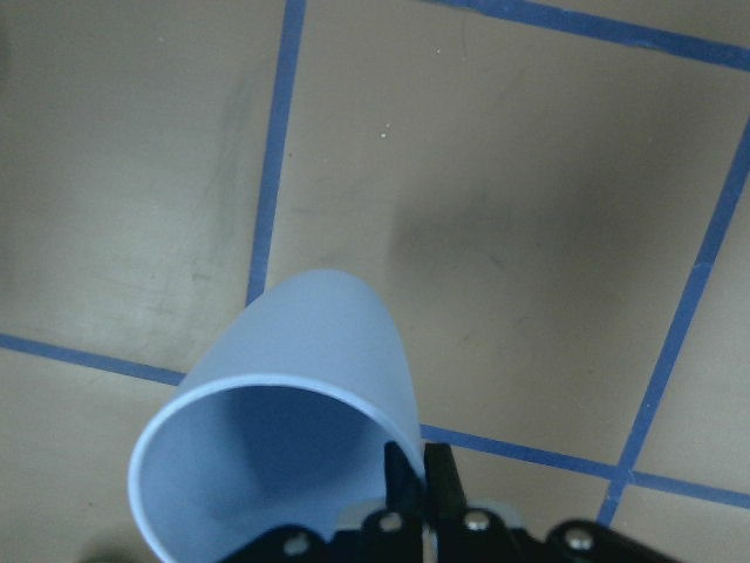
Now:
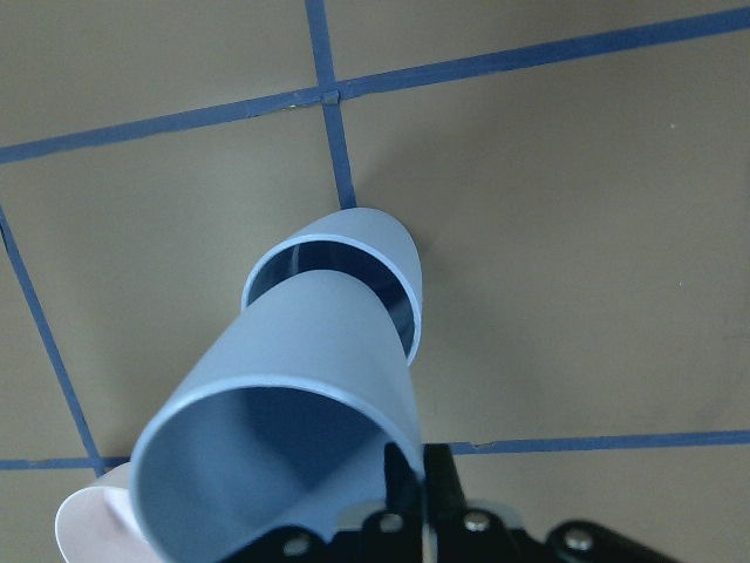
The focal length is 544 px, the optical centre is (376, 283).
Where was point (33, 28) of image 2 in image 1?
out of view
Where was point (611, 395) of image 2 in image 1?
[85, 307]
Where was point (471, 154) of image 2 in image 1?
out of view
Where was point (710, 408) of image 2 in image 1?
[176, 347]
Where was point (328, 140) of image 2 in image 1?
out of view
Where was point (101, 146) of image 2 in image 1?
out of view
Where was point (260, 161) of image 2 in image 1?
out of view
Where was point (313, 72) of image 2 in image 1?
out of view
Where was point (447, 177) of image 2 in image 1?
out of view
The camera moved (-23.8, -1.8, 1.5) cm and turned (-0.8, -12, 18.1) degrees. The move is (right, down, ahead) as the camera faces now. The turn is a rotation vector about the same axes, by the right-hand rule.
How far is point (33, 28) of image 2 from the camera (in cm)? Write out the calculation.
In image 1: out of view, so can't triangulate
Depth by eye ≈ 32.0 cm
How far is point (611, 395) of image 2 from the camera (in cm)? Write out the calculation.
In image 1: (85, 307)
Lens distortion: small
Corrected for the turn = (85, 307) rotated by (0.8, 12, -18.1) degrees = (235, 363)
Parallax in x = 235 − 611 = -376 px
Pixels from centre = 235 − 376 = -141 px
Depth = (focal length × move right − pixels from centre × move ahead) ÷ parallax = (544 × (-23.8) − (-141) × 1.5) ÷ (-376) = (-12947.2 − (-211.5)) ÷ (-376) = -12735.7 ÷ (-376) = 33.9 cm
